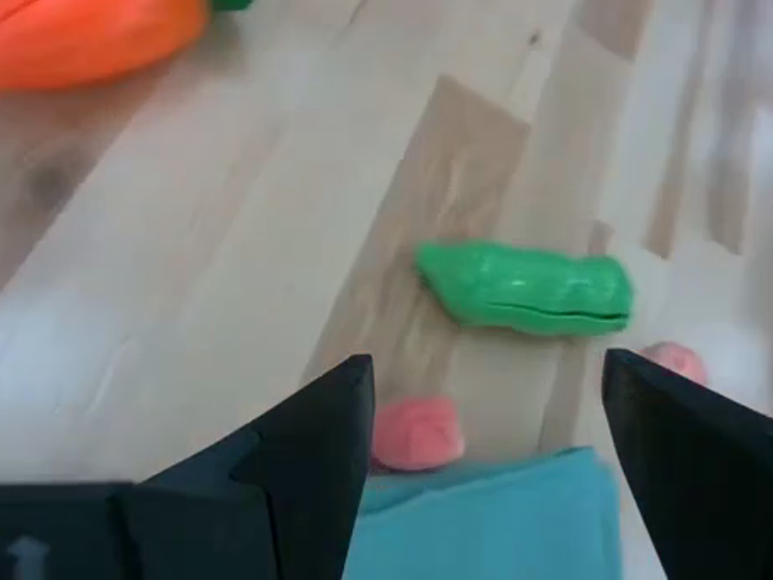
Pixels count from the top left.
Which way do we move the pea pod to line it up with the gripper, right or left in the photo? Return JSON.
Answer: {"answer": "left"}
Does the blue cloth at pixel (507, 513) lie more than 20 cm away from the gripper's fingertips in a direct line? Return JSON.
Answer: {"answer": false}
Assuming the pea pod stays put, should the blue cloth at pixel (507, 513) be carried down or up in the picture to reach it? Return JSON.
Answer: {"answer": "up"}
